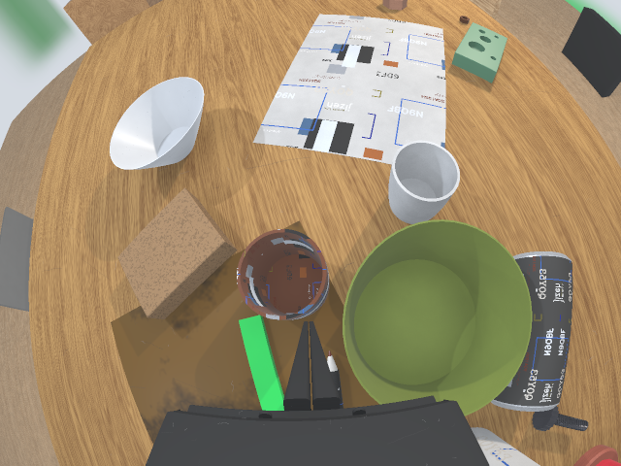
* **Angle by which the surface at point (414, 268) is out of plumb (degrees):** 90 degrees
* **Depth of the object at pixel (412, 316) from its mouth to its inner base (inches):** 3.1 inches
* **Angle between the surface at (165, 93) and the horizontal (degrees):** 57 degrees
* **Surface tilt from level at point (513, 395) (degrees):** 51 degrees
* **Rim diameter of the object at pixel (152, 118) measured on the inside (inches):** 5.2 inches
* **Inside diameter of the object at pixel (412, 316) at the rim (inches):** 4.8 inches
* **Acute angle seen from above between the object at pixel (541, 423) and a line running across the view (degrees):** 27 degrees
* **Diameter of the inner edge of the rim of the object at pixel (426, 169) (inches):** 2.0 inches
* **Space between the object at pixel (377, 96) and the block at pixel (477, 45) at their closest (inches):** 0.4 inches
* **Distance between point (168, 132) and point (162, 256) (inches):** 7.3 inches
